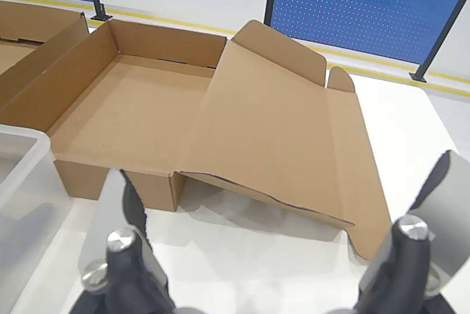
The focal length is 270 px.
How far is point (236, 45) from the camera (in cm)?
47.0
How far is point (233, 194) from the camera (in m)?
0.34
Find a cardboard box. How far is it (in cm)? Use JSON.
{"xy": [138, 98], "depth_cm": 42.8}
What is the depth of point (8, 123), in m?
0.29
